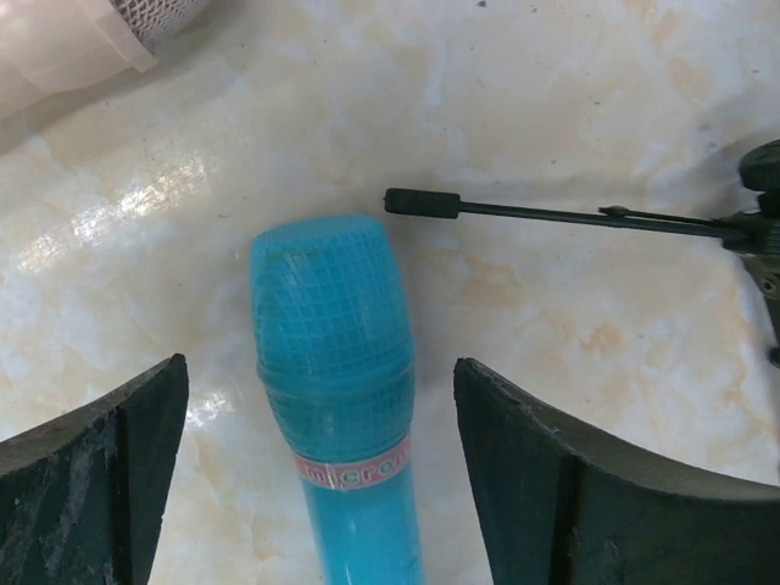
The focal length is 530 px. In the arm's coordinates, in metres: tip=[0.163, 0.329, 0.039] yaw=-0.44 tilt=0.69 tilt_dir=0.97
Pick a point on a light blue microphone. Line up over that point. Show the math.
Light blue microphone: at (328, 299)
Going straight down, the gripper lands at: (320, 368)
Error right in the picture ≈ 0.001 m
Error up in the picture ≈ 0.022 m
Picture right, in the arm's axes = (cos(yaw), sin(yaw)) = (cos(-0.44), sin(-0.44)) = (0.905, -0.426)
Picture up, in the arm's axes = (-sin(yaw), cos(yaw)) = (0.426, 0.905)
Move = error right × picture right + error up × picture up = 0.001 × (0.905, -0.426) + 0.022 × (0.426, 0.905) = (0.010, 0.019) m
Goal = tip + move = (0.163, 0.329) + (0.010, 0.019) = (0.173, 0.348) m
Distance to move = √(0.010² + 0.019²) = 0.021 m
Lined up before moving (within 0.02 m)? 0.021 ≥ 0.02, so no
